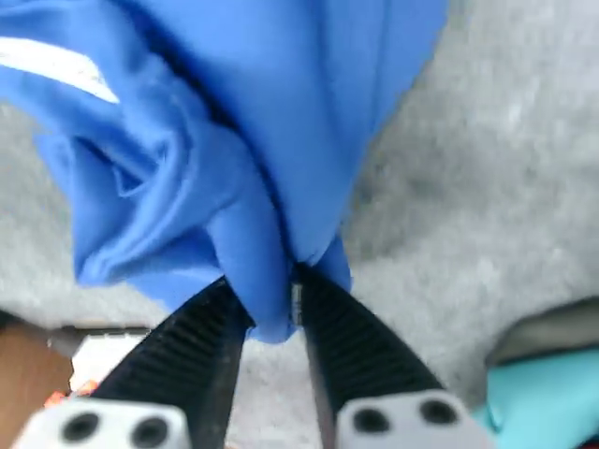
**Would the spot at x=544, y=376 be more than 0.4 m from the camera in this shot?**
no

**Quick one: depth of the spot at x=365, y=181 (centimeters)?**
15.3

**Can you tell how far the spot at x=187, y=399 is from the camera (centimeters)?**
8.3

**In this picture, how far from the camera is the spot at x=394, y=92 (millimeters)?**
123

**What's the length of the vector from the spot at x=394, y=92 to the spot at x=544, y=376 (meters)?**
0.124

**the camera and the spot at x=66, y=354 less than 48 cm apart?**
yes

